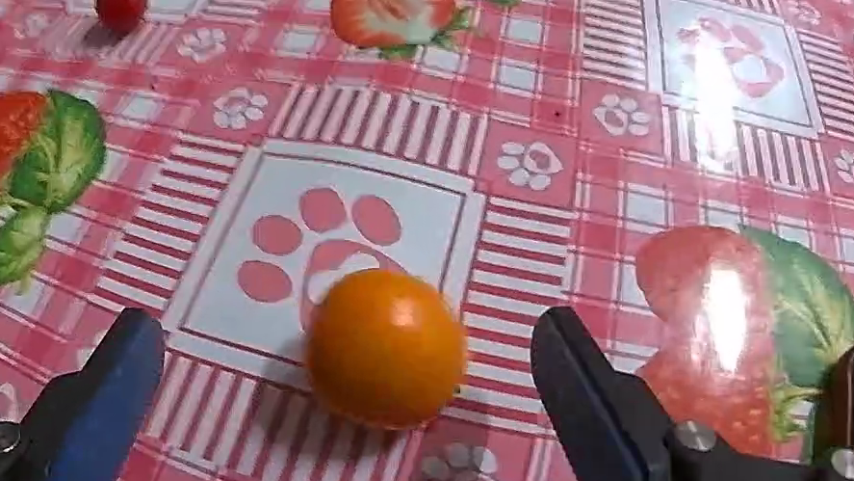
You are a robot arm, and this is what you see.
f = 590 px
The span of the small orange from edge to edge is 3cm.
